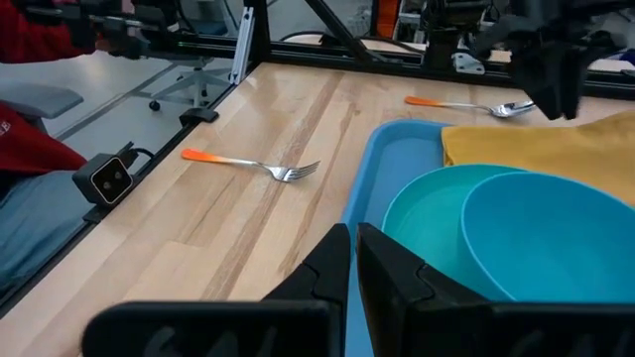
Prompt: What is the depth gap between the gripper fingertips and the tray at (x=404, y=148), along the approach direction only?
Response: about 34.9 cm

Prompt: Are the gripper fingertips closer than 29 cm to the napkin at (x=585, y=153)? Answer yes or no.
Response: no

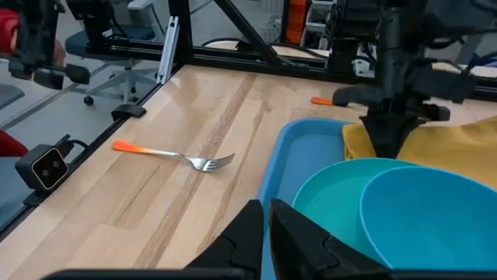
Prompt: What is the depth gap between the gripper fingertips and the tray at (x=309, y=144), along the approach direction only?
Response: about 34.3 cm

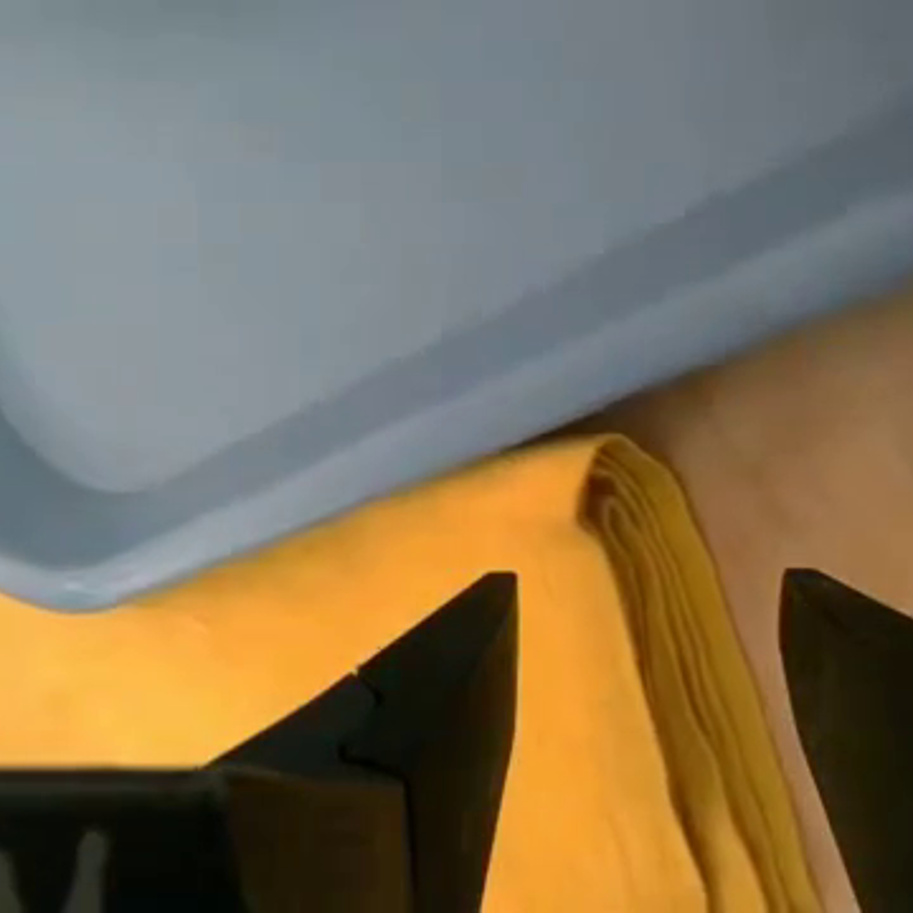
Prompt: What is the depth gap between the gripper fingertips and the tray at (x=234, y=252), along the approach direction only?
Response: about 6.8 cm

